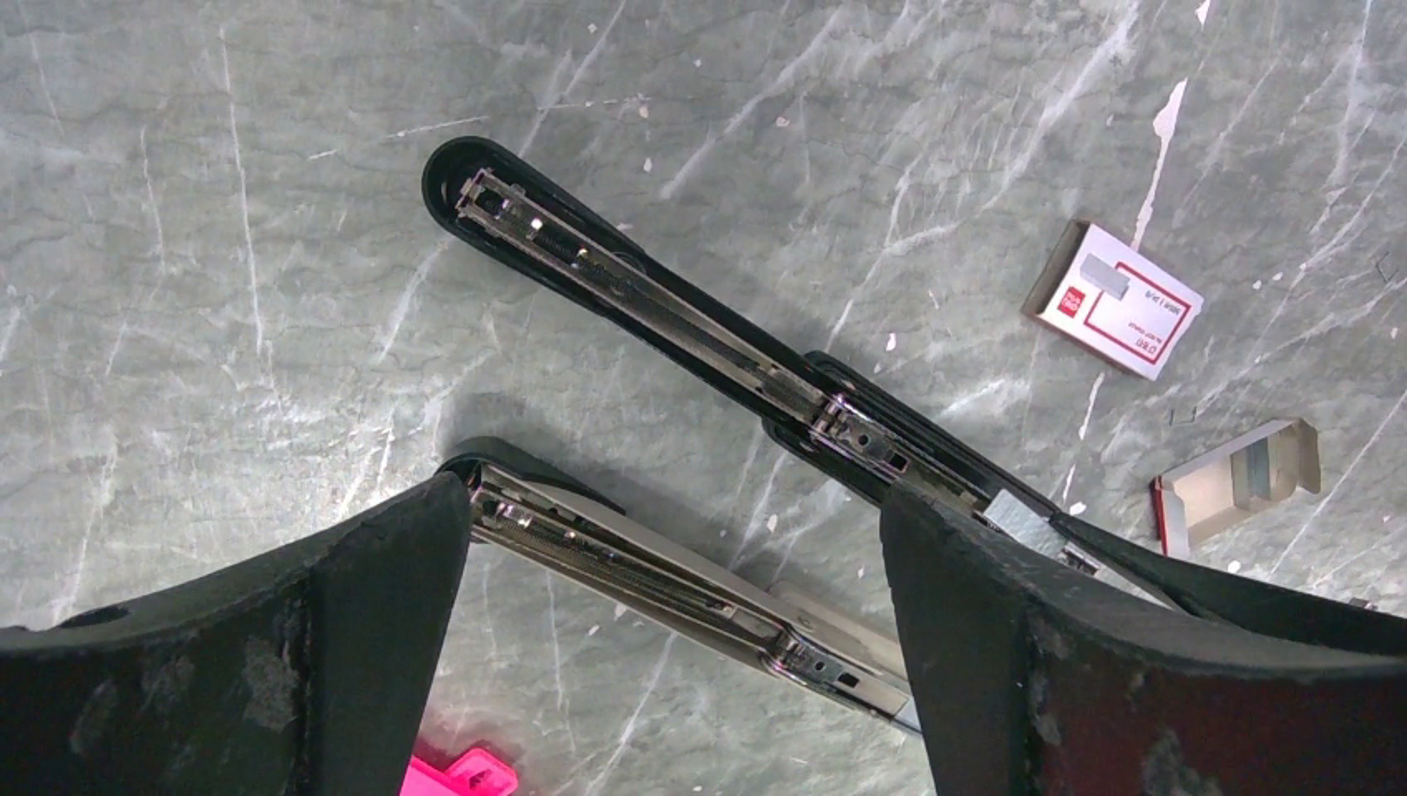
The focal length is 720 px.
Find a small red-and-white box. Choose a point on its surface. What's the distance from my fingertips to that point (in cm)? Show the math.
Where the fingertips would meet: pixel (672, 486), depth ≈ 14.9 cm
Small red-and-white box: pixel (1105, 297), depth ≈ 27.3 cm
Ahead = object depth − fingertip depth = 27.3 − 14.9 = 12.4 cm
Right of the fingertips ≈ 16.1 cm
Down from the fingertips ≈ -5.8 cm
Total distance = √(ahead² + right² + down²) = √(12.4² + 16.1² + (-5.8)²) = 21.1 cm
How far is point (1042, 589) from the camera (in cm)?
8.8
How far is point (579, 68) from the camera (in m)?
0.21
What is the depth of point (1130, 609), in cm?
8.2
